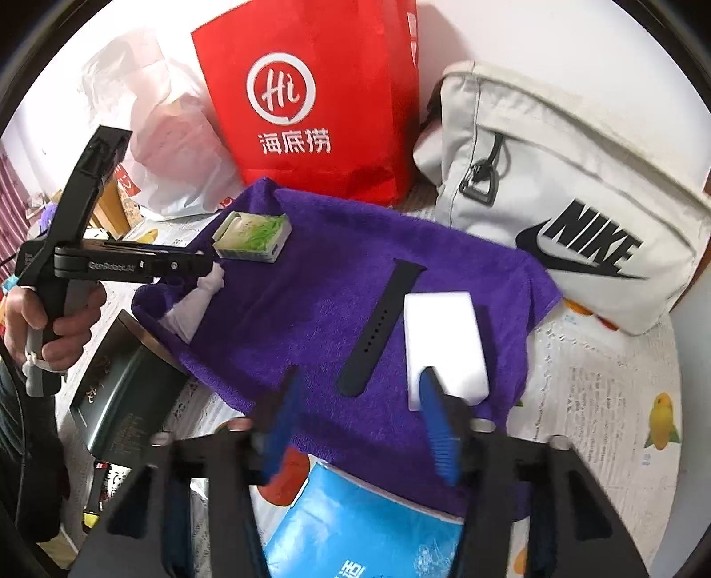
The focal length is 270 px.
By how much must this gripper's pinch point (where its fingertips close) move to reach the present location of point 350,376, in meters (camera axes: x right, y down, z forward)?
(-0.009, 0.018, 0.067)

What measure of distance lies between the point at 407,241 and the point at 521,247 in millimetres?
108

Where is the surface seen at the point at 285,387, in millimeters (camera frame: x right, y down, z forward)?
(-29, 32, 97)

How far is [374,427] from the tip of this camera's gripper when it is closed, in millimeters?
66

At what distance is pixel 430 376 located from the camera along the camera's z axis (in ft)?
0.356

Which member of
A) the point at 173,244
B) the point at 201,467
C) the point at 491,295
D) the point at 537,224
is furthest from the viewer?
the point at 173,244

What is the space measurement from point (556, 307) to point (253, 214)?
0.335m

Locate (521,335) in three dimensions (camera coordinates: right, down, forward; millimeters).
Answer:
(114, 23, 170)

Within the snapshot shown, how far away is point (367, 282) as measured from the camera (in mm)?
246

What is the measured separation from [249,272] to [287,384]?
198mm

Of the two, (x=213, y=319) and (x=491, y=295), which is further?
(x=213, y=319)

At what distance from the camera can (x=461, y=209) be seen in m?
0.223

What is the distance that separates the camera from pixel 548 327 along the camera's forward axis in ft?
0.670

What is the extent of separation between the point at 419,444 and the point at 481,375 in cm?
6.2

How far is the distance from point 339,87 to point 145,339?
269mm

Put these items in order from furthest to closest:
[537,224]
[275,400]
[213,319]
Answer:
[213,319], [537,224], [275,400]

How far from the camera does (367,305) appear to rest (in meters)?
0.232

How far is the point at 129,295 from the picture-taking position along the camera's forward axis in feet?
0.917

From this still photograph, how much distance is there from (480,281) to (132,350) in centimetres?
29.7

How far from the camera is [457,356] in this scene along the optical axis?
0.166 meters

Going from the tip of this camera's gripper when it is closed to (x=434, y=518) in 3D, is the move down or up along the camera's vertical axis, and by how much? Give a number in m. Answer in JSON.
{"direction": "down", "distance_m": 0.065}

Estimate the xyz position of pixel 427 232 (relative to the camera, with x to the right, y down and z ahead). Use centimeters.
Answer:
(6.1, -6.4, 24.1)

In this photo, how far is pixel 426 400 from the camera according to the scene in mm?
106

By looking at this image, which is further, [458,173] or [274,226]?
[274,226]

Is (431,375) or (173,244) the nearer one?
(431,375)

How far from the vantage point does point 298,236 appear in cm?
28.8

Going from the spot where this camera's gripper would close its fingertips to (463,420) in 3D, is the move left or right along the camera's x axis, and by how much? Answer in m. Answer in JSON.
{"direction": "right", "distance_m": 0.032}
